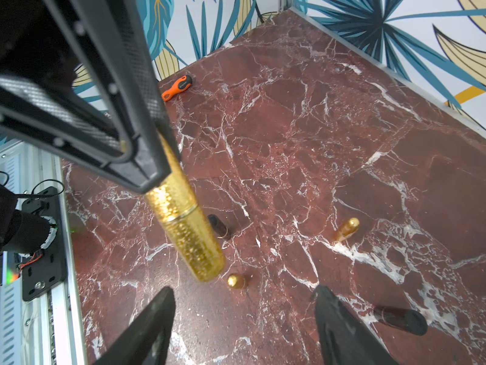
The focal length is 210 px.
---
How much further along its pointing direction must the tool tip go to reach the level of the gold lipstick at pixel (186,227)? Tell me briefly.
0.9 centimeters from the fingertips.
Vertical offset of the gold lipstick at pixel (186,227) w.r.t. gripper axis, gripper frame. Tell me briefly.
Moving 3.1 centimeters up aligns it.
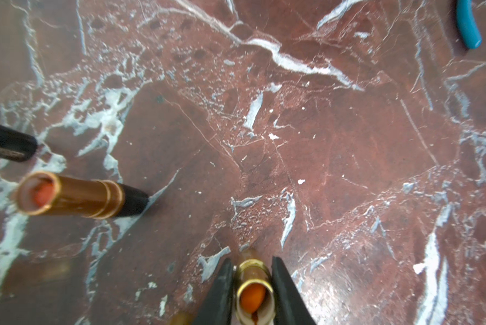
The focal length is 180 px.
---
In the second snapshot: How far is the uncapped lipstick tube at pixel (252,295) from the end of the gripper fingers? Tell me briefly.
1.8 centimeters from the fingertips.
